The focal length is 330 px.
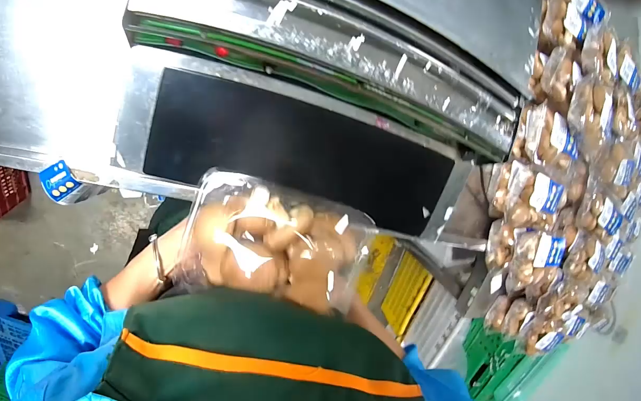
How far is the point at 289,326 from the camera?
0.731 ft

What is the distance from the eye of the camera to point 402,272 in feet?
5.432

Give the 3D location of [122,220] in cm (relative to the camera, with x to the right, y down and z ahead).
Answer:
(-86.3, 9.0, 123.2)

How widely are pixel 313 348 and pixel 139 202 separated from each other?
1.249 metres

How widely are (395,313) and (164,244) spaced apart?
154.5cm

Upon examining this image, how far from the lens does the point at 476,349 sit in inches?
45.65

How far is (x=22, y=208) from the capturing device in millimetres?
1007

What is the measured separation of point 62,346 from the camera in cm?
20.8

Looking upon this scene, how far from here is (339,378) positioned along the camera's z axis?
0.640 feet

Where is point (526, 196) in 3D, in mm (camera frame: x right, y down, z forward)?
(395, -8, 526)

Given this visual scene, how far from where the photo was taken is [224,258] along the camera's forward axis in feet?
0.879

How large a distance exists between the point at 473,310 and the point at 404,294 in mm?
821

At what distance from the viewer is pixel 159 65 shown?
288 mm

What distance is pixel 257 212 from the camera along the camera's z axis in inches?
11.17

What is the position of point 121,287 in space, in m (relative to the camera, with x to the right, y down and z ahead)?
(-0.211, 0.095, 0.292)
